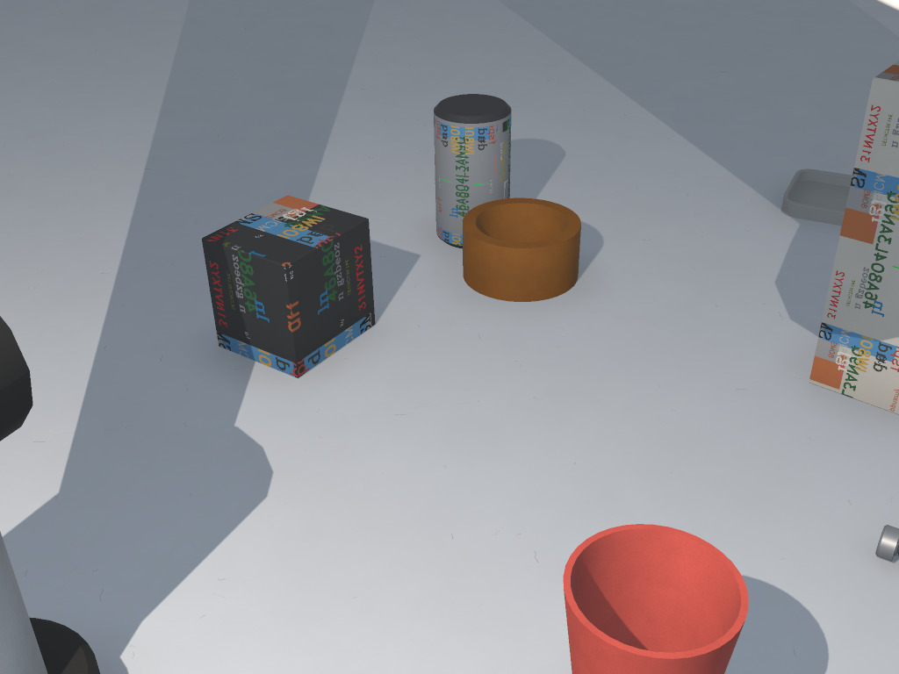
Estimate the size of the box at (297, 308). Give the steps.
Real size ~ 13.5 cm
Opposite edges: (280, 199), (307, 370)
Size in the image = sqrt((307 - 280)**2 + (370 - 199)**2) = 173 px
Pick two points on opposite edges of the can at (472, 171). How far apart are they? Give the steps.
Real size ~ 6.4 cm
Opposite edges: (435, 171), (509, 171)
Size in the image = 509 - 435 = 74 px
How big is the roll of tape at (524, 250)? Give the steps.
Real size ~ 9.3 cm
Opposite edges: (463, 250), (578, 250)
Size in the image = 578 - 463 = 115 px
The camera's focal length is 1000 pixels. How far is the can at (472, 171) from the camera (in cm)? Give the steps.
Distance = focal length * real size / size in the image = 1000 * 6.4 / 74 = 86.5 cm
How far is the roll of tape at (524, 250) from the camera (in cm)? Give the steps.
Distance = focal length * real size / size in the image = 1000 * 9.3 / 115 = 80.9 cm
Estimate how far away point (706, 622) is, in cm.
43.7
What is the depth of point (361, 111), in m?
1.204
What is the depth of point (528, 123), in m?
1.162
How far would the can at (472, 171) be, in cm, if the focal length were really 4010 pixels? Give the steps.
Distance = focal length * real size / size in the image = 4010 * 6.4 / 74 = 346.8 cm
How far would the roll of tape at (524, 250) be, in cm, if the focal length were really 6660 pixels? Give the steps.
Distance = focal length * real size / size in the image = 6660 * 9.3 / 115 = 538.6 cm
